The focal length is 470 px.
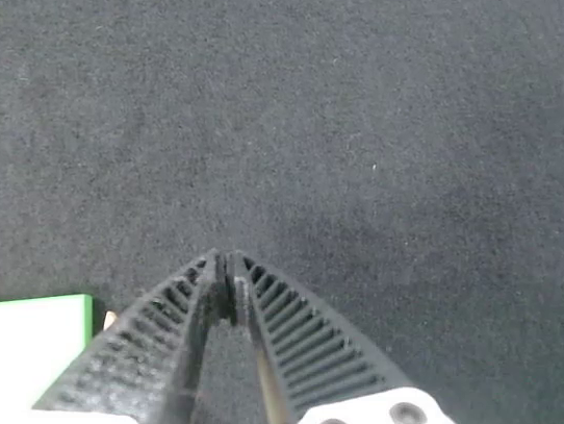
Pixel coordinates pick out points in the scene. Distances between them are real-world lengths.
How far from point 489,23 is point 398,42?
41 mm

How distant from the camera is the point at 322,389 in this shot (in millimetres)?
84

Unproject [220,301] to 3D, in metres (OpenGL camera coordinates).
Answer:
(-0.016, -0.024, -0.125)

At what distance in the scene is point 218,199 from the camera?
177 mm

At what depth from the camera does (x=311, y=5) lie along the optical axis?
20.2 cm

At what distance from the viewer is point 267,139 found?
0.185 meters

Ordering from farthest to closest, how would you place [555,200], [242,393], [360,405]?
[555,200] > [242,393] > [360,405]

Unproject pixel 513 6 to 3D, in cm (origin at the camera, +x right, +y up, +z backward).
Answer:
(10.0, 8.8, -20.7)

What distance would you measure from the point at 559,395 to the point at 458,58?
0.132m

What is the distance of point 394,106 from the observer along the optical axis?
191 millimetres

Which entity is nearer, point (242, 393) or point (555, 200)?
point (242, 393)

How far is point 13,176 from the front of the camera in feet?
0.576

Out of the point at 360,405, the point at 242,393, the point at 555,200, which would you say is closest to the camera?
the point at 360,405

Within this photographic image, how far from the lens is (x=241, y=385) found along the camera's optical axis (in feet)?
0.528

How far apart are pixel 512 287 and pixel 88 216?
0.512ft

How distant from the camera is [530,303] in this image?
0.568ft

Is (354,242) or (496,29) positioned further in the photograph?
(496,29)

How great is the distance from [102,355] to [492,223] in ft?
0.481

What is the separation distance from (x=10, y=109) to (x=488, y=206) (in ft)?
0.618

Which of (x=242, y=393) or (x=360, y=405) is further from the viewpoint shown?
(x=242, y=393)

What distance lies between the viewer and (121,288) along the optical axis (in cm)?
16.7

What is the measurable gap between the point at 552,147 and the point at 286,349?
0.495ft

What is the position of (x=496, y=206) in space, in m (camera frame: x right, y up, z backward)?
(0.081, 0.002, -0.182)
